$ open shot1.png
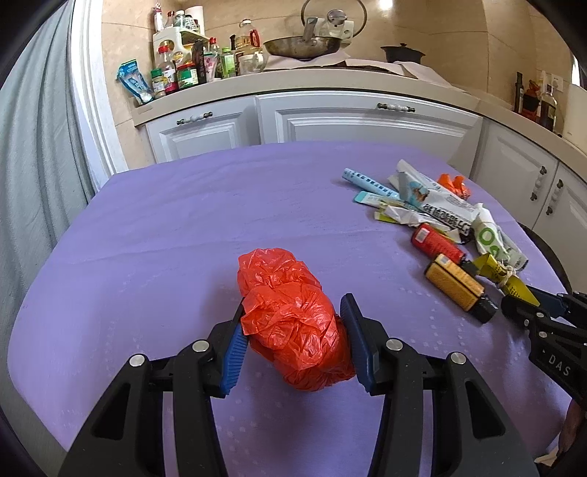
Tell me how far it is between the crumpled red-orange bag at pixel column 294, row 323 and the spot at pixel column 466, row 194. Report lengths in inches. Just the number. 10.7
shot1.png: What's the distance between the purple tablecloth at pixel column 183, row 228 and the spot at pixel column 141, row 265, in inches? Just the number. 2.7
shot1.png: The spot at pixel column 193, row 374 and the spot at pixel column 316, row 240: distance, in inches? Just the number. 6.5
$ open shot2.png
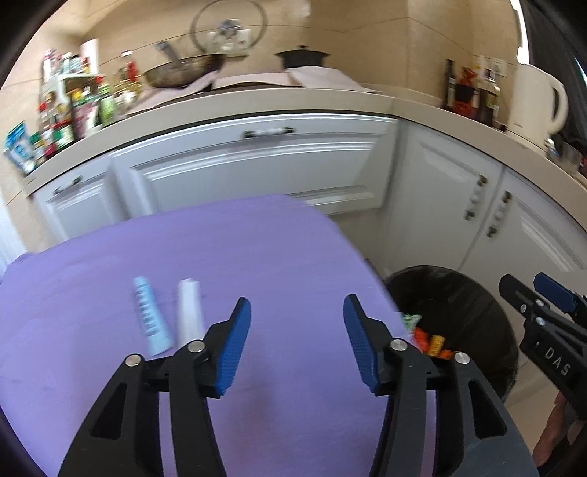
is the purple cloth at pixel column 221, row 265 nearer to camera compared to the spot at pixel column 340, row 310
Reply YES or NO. NO
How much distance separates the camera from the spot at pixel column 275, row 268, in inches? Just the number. 9.2
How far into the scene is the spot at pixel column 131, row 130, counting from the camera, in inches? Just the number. 14.5
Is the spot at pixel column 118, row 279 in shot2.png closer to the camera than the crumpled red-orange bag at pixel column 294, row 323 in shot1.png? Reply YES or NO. NO
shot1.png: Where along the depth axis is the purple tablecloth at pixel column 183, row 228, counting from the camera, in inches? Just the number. 9.3
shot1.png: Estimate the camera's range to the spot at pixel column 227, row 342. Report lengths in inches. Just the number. 3.1
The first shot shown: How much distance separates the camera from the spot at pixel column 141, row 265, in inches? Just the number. 7.7
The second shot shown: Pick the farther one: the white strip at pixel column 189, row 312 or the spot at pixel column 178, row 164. spot at pixel column 178, row 164
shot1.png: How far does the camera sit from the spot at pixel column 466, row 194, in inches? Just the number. 8.7
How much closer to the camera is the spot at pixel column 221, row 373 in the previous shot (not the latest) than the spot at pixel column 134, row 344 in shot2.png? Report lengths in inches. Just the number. 3.6
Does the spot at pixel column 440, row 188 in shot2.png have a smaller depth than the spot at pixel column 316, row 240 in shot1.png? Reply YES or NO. NO
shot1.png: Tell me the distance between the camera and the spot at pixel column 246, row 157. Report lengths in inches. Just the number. 15.1
